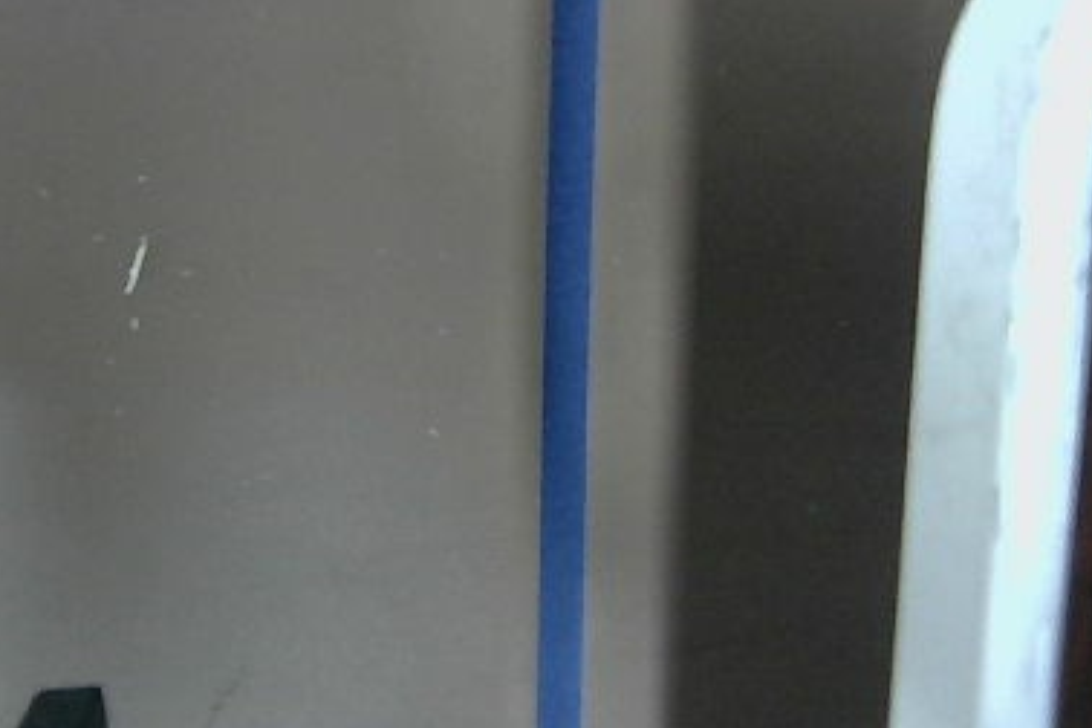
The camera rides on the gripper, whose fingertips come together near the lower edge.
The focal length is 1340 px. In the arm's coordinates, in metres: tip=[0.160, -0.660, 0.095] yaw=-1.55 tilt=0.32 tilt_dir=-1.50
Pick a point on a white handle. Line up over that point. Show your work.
White handle: pixel (998, 400)
Spot straight below the gripper: (311, 491)
Gap right in the picture ≈ 0.042 m
Gap up in the picture ≈ 0.040 m
Picture right, in the arm's axes = (cos(yaw), sin(yaw)) = (cos(-1.55), sin(-1.55)) = (0.021, -1.000)
Picture up, in the arm's axes = (-sin(yaw), cos(yaw)) = (1.000, 0.021)
Move = gap right * picture right + gap up * picture up = 0.042 * (0.021, -1.000) + 0.040 * (1.000, 0.021) = (0.041, -0.041) m
Target = tip + move = (0.160, -0.660) + (0.041, -0.041) = (0.201, -0.701) m
Length of the move = sqrt(0.041^2 + (-0.041)^2) = 0.058 m
Already lined up (within 0.02 m)? 0.058 >= 0.02, so no
